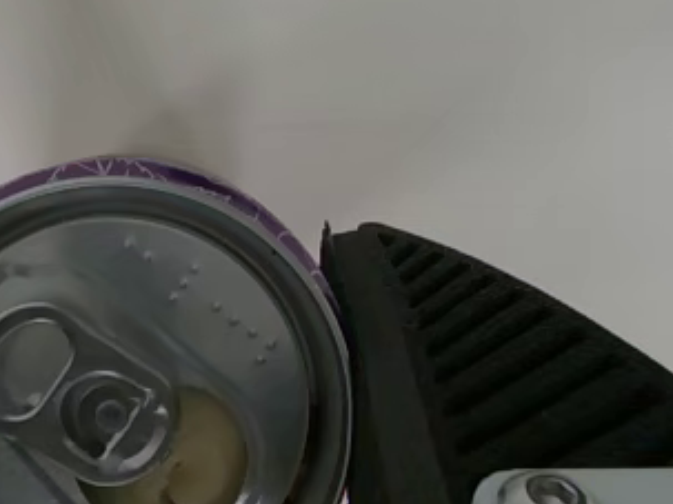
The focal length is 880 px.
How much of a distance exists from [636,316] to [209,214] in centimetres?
22.8

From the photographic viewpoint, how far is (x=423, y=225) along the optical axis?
281 millimetres

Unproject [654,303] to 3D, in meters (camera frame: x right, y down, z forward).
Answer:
(0.099, 0.016, 0.297)

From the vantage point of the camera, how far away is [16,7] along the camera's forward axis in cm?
25.1

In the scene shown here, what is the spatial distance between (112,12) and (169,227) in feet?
0.60

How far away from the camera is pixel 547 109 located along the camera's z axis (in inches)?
11.22

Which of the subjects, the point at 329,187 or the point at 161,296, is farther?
the point at 329,187

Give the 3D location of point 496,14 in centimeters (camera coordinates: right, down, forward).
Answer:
(4.9, -7.4, 27.9)

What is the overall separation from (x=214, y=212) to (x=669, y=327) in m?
0.24

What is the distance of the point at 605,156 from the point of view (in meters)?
0.29

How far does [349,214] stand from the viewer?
0.906ft

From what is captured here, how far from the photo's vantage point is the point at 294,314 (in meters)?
0.10

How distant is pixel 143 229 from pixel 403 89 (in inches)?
7.51

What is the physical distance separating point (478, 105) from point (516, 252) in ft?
0.16

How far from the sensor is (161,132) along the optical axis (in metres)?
0.26

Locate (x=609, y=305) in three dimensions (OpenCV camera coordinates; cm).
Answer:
(8.5, 1.6, 29.5)

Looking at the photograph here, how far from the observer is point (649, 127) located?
0.957 feet

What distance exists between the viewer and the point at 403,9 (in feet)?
0.90
